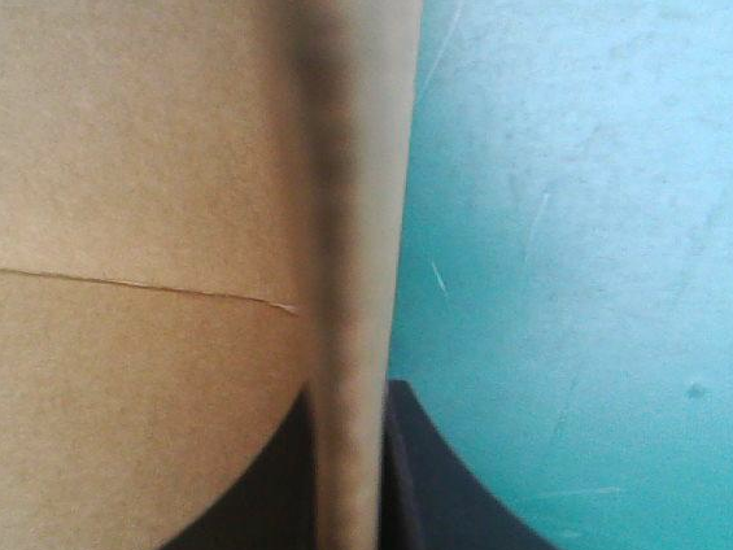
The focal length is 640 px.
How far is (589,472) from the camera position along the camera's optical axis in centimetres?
18.9

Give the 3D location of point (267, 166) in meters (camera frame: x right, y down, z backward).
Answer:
(-0.026, -0.029, -0.168)

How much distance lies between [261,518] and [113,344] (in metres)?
0.119

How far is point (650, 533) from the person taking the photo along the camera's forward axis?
0.631 feet

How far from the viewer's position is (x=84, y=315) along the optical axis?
0.178 m

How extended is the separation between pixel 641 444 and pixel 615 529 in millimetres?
28

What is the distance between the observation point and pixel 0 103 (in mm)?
167

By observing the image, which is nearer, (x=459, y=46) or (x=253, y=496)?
(x=253, y=496)

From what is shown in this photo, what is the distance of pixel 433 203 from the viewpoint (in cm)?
17.3

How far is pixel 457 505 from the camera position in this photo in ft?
0.260

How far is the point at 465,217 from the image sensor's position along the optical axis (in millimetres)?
173

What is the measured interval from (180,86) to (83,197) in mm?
41

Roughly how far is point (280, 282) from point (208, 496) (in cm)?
6.2

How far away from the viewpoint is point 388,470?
9.5 cm

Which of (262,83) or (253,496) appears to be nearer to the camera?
(253,496)

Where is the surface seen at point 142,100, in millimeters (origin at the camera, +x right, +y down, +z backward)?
(-58, -45, -165)

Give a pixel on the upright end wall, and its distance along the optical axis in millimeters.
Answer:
[353,261], 174 millimeters
